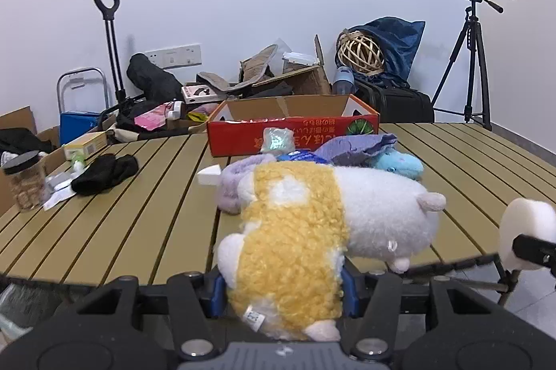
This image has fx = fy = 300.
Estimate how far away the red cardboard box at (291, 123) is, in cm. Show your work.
True size ≈ 33.0 cm
Endpoints: (207, 129), (378, 117)
Apparent size = sqrt((378 - 207)^2 + (129 - 117)^2) = 171 px
Depth = focal length * true size / apparent size = 300 * 33.0 / 171 = 57.9 cm
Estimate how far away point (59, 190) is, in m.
0.47
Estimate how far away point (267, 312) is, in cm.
10.7
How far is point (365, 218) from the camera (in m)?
0.15
